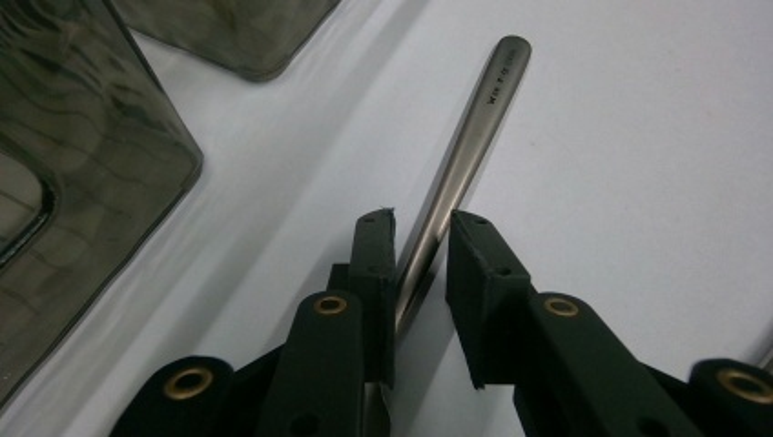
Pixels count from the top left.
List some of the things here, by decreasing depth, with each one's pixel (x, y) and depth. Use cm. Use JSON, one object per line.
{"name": "silver metal utensil handle", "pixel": [504, 71], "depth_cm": 14.5}
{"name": "gray translucent plastic container", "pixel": [252, 39], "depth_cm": 12.4}
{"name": "gray translucent plastic container", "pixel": [93, 153], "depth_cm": 8.6}

